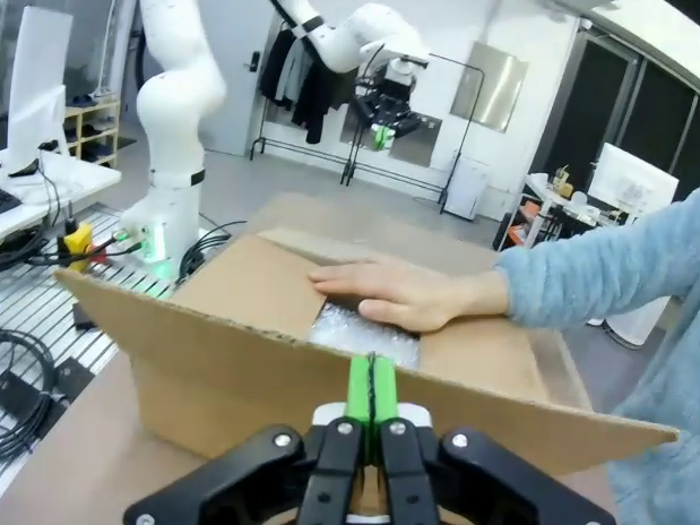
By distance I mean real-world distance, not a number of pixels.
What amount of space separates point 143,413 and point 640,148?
5028 millimetres

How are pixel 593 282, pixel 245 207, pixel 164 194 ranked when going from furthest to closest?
pixel 245 207 → pixel 164 194 → pixel 593 282

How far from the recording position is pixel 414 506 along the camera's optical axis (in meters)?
0.075

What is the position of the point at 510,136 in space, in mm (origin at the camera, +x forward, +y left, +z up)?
(3813, -1658, 1312)

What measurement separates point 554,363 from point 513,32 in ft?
12.938

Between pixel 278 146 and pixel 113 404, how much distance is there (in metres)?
4.071

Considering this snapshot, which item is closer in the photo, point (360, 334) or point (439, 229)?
point (360, 334)

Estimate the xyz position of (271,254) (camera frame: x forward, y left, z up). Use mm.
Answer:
(460, 90, 10)

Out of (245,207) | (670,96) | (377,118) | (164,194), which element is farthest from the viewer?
(670,96)

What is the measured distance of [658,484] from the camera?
341mm

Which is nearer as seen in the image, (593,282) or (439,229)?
(593,282)

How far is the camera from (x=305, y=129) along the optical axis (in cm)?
400.1

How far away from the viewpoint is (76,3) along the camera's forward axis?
2127 millimetres

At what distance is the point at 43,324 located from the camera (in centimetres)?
55.1

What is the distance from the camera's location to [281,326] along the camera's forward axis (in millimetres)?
352

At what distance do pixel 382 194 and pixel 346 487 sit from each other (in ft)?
13.161

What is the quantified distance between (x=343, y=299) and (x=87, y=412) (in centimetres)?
29.1

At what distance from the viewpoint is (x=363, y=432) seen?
0.349 feet

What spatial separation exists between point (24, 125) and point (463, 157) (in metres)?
3.824

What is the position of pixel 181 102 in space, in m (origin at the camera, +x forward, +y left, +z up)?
(0.620, 0.292, 0.278)

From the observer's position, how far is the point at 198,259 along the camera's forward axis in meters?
0.793

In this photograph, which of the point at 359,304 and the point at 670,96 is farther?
the point at 670,96

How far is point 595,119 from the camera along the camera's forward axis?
3.581m
